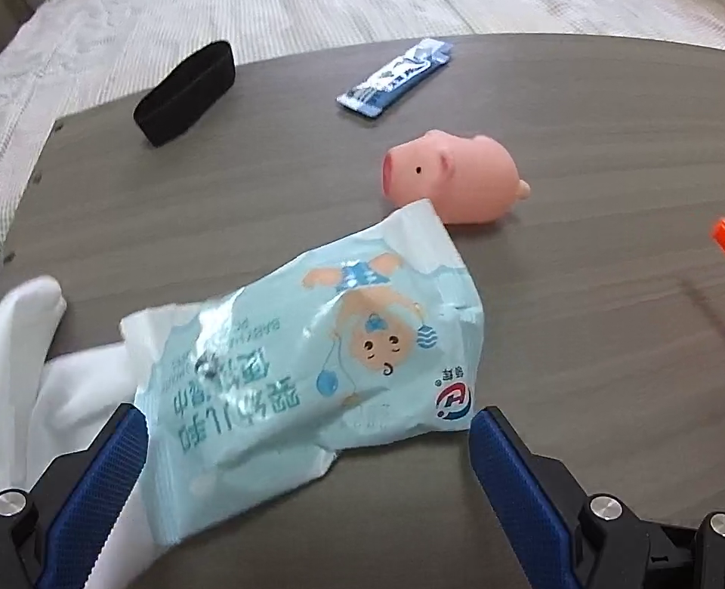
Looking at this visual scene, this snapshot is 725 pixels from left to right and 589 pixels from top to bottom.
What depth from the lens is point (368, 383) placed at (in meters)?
0.118

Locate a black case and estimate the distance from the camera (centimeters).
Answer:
[183,93], 20.5 centimeters

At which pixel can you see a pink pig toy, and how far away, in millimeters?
(451,178), 146 millimeters

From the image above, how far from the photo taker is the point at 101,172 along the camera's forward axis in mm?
208

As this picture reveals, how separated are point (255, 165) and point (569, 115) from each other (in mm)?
156

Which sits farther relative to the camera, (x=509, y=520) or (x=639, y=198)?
(x=639, y=198)

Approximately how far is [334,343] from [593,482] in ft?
0.298

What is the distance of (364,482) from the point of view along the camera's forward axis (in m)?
0.127

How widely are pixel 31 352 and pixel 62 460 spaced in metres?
0.077

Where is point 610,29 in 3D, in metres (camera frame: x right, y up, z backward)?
(0.309, 0.311, -0.432)

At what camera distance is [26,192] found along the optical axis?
208 mm

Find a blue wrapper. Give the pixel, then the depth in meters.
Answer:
[396,76], 0.218 meters

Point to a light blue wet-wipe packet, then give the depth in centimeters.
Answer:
[309,354], 11.5 centimeters

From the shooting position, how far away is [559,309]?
0.152 metres

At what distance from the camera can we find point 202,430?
110 mm

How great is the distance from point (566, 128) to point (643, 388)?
0.421 ft

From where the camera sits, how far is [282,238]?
17.6 cm

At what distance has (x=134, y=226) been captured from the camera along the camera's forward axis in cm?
18.5

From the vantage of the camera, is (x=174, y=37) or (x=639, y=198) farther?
(x=174, y=37)

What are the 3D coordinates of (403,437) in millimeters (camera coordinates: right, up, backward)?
(12, -39, -124)
